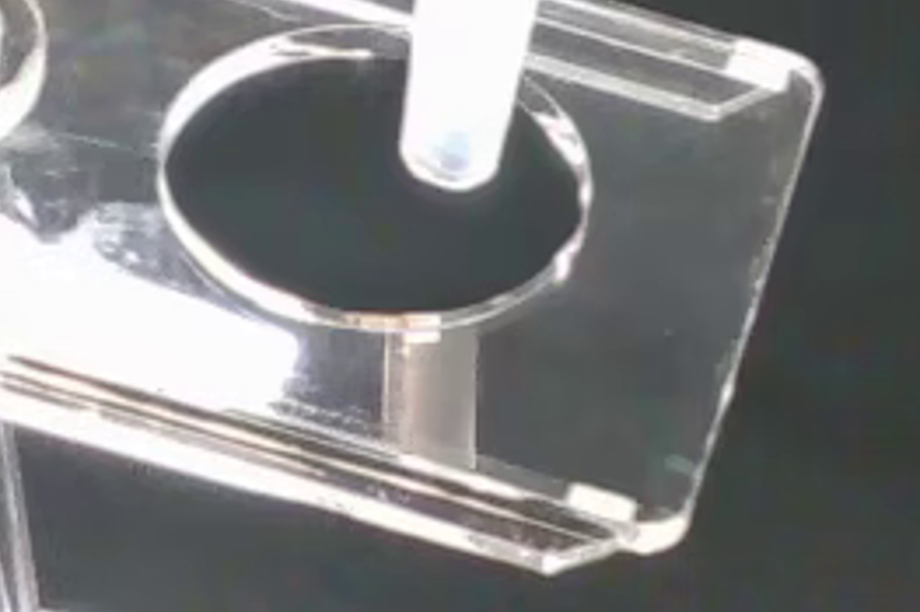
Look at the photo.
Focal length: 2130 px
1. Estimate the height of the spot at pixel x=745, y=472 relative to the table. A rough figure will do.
0 cm
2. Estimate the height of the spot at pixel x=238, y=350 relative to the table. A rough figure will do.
19 cm
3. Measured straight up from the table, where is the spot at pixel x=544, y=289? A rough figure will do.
19 cm
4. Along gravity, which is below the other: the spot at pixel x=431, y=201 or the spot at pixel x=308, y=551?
The spot at pixel x=308, y=551
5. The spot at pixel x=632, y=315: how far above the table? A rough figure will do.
19 cm
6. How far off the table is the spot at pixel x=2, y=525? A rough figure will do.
10 cm
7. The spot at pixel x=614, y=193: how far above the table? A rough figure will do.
19 cm
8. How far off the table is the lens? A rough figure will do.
35 cm
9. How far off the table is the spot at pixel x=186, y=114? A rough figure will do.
19 cm
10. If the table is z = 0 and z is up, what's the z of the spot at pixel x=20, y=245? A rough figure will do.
18 cm
